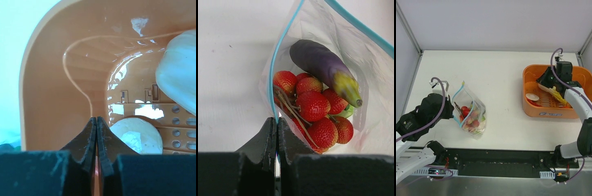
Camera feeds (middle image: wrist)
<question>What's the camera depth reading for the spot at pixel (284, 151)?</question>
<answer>~78 mm</answer>
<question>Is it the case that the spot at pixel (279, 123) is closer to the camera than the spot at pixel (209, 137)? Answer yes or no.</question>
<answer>yes</answer>
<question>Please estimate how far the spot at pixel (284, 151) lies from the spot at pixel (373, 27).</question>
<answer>~423 mm</answer>
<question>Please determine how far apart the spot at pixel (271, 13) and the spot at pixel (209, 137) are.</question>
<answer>~286 mm</answer>
